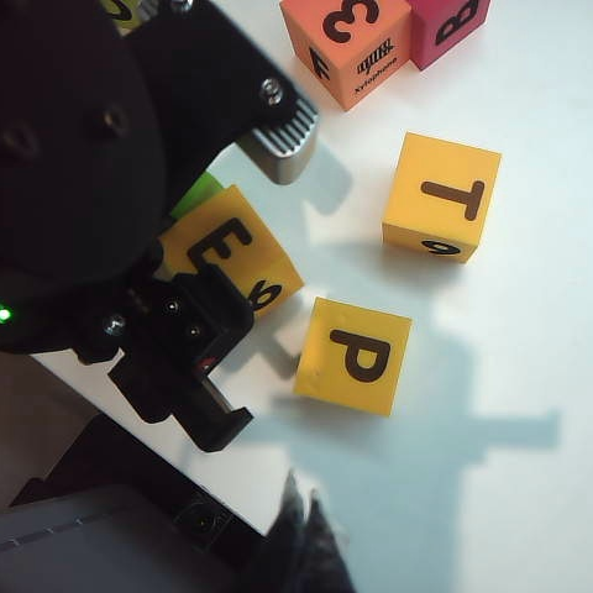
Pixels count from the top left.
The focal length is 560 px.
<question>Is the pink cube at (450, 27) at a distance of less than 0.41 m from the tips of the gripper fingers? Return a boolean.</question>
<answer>true</answer>
